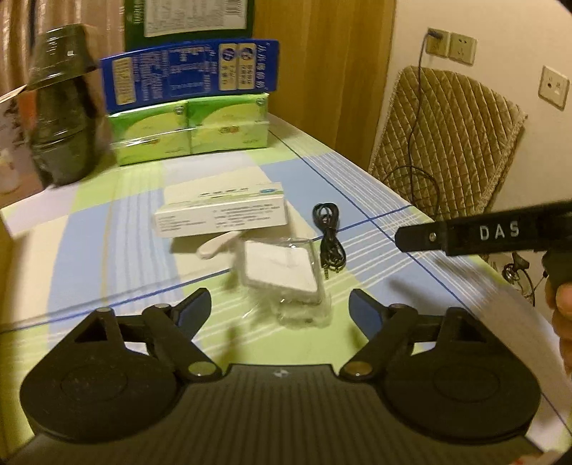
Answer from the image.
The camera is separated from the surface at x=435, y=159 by twenty-six inches.
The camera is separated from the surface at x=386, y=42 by twenty-eight inches.
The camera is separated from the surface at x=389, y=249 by eleven inches.
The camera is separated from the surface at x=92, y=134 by thirteen inches.
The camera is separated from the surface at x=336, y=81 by twenty-eight inches.
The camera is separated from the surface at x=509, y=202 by twenty-one inches.
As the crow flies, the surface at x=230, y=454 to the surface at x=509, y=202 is thirty-three inches.
